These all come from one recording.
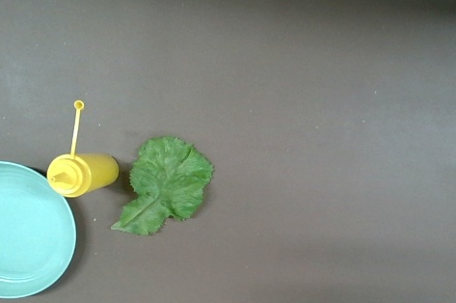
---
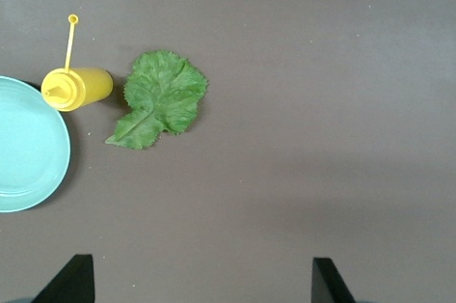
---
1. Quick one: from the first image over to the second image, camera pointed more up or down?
down
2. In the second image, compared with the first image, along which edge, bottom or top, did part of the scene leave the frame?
top
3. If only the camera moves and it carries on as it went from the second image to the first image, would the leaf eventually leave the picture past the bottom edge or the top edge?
the bottom edge
